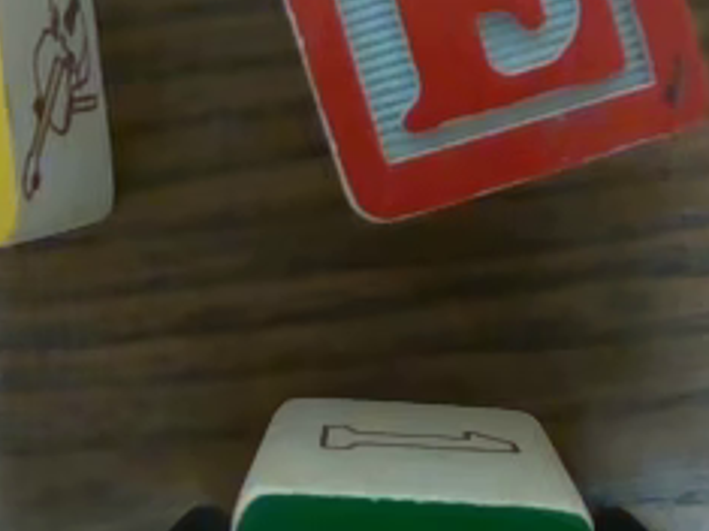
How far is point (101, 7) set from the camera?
10.6cm

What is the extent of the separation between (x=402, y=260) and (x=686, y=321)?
3.2 centimetres

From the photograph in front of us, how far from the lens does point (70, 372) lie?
0.11 m

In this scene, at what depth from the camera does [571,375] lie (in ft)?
0.36

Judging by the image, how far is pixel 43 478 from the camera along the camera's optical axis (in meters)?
0.11

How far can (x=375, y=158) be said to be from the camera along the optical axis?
0.08 m

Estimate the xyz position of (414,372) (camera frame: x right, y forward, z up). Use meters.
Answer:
(0.007, 0.110, -0.012)

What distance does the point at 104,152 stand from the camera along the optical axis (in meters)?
0.10

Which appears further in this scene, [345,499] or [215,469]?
[215,469]

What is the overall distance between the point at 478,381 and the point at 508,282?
1.2 centimetres

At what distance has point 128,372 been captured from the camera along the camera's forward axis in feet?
0.36

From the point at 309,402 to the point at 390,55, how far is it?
4.5 centimetres

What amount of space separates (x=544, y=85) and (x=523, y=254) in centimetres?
3.5

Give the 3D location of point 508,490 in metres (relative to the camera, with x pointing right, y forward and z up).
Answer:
(0.013, 0.083, -0.019)

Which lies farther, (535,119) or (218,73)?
(218,73)

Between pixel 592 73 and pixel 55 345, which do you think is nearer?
pixel 592 73

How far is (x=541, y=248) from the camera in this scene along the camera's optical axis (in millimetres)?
108

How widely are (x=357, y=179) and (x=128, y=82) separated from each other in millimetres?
41

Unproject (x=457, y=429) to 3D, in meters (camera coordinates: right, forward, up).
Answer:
(0.010, 0.100, -0.017)

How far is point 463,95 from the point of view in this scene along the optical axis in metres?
0.08
